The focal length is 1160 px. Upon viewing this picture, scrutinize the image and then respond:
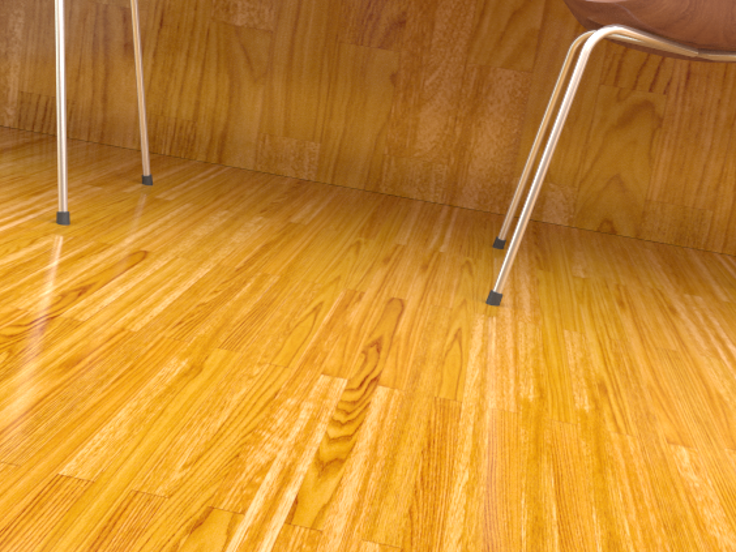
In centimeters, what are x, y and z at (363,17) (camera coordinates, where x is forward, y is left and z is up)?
(204, 1, 46)

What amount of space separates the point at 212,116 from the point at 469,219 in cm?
52

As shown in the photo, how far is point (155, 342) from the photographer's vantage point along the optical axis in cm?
109

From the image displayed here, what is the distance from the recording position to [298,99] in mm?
2089

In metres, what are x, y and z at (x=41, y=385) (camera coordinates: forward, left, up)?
(0.94, 0.27, -0.09)

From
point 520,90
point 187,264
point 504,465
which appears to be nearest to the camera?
point 504,465

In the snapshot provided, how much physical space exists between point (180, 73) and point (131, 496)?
1437 mm

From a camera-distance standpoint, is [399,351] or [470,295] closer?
[399,351]

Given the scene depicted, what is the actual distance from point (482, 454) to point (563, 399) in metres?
0.20

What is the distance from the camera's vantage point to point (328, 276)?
1449 mm

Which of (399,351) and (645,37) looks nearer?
(399,351)

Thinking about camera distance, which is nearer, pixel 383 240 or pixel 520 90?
pixel 383 240

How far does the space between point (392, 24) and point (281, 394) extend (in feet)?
3.84

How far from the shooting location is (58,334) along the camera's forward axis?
1.07m

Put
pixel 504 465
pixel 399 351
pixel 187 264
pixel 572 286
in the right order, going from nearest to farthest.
pixel 504 465 < pixel 399 351 < pixel 187 264 < pixel 572 286

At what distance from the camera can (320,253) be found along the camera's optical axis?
1.56m

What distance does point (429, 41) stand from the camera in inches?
80.2

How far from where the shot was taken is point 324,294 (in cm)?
136

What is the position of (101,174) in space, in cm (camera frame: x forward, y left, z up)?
(186, 43, 17)

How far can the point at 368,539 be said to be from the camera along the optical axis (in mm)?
776

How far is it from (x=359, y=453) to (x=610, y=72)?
1.28 m

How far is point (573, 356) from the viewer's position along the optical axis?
1276 mm

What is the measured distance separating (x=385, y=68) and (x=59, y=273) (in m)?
0.95
